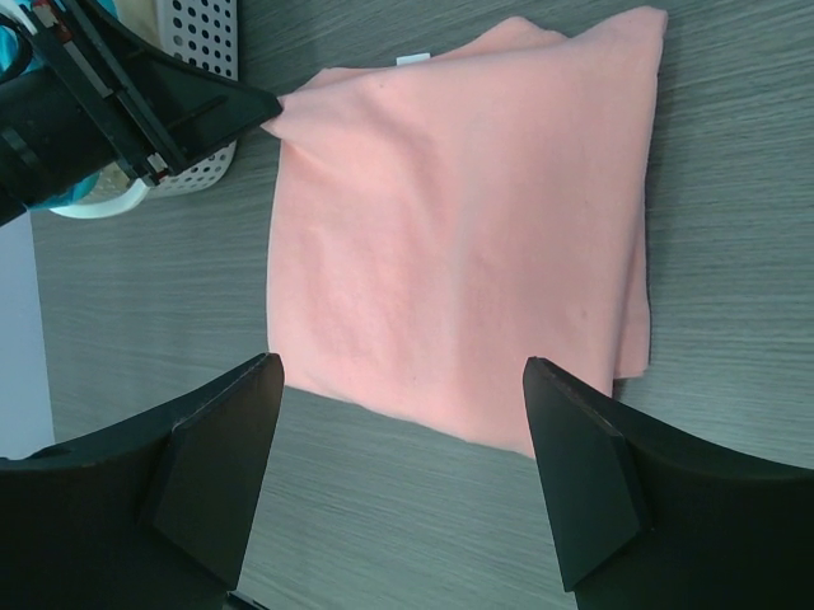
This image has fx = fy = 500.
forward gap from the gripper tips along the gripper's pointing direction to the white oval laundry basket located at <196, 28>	30 centimetres
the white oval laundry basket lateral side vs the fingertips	Left
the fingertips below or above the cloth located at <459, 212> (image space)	Below
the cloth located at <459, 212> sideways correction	3 centimetres to the right
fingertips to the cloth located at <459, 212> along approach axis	14 centimetres
